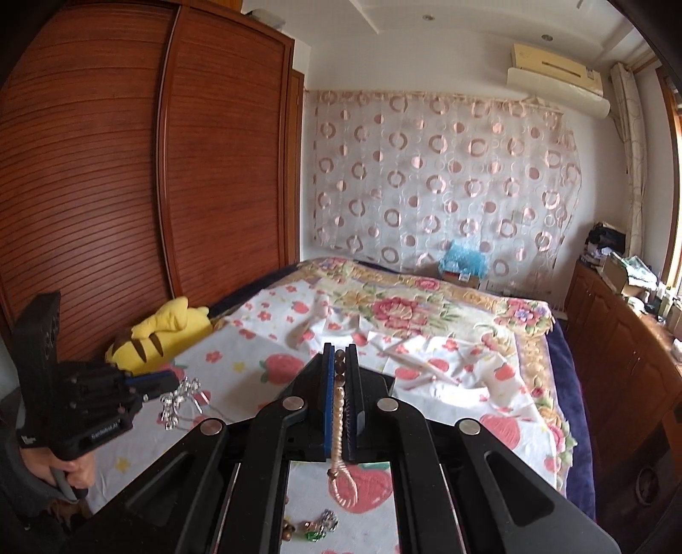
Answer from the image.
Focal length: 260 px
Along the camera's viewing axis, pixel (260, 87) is 0.948 meters out.
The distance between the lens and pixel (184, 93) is 0.637 meters.
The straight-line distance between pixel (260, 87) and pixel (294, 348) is 1.191 meters.
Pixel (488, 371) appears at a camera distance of 0.728 meters.
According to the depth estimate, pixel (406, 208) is 1.974 meters from the camera.
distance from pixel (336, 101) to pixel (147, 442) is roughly 2.436 meters
